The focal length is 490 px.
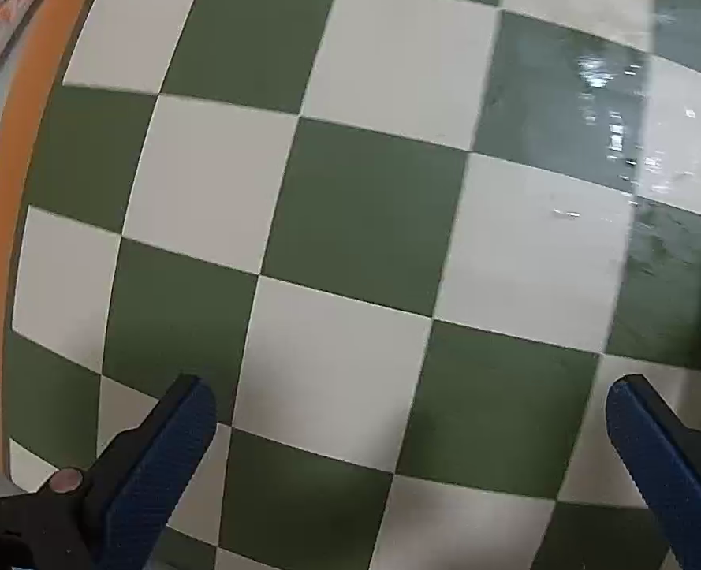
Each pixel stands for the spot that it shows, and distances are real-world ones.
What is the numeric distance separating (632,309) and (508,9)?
157 mm

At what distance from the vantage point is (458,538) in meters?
0.213

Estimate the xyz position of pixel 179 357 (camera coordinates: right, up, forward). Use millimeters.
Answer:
(-85, -37, 230)

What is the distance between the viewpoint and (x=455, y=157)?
0.206 metres

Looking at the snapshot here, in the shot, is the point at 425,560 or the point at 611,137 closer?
the point at 611,137

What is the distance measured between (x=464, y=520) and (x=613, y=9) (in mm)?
268

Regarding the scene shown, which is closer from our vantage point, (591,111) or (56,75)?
(591,111)

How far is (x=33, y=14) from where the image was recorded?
0.241m

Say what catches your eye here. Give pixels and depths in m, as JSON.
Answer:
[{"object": "green-and-cream checkered table", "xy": [326, 80], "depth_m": 0.214}]

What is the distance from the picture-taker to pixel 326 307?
0.217 metres

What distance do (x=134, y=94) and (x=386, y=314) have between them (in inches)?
6.97

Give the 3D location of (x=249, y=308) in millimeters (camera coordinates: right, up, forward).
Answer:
(-47, -11, 223)

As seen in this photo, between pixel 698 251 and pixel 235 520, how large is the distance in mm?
270

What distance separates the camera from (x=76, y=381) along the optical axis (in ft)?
0.792

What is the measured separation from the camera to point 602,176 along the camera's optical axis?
19.6 cm

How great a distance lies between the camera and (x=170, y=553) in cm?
23.8

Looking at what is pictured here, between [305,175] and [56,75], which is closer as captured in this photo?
[305,175]

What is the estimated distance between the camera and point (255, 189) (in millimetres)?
220
